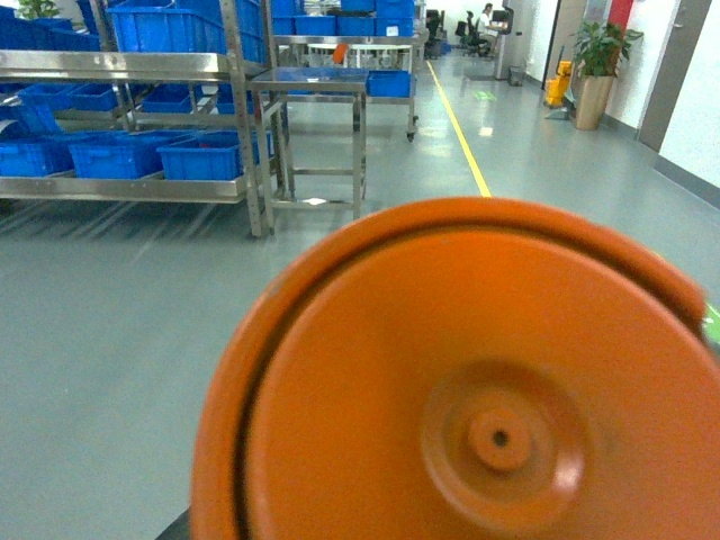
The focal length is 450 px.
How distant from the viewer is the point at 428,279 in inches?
4.05

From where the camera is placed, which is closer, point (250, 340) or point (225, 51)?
point (250, 340)

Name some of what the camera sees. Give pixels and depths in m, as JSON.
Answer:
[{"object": "orange cap", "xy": [473, 395], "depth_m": 0.099}]

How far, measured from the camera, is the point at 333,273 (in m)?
0.102

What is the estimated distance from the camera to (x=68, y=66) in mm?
1881

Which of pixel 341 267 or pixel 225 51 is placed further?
pixel 225 51

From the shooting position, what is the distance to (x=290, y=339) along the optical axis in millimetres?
95

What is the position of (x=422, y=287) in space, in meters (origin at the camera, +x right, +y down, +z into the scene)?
(0.012, 0.002, 0.103)

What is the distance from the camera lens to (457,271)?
0.103 meters

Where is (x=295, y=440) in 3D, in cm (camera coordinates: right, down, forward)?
(-1.4, 3.1, 8.8)

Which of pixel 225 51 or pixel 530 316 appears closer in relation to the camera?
pixel 530 316

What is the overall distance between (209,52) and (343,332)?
2.249 m

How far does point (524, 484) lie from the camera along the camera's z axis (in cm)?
8.9

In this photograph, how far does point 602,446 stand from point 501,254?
4.4cm

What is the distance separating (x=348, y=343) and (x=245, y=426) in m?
0.026

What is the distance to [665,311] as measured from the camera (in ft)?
0.310

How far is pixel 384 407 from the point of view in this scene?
96 millimetres
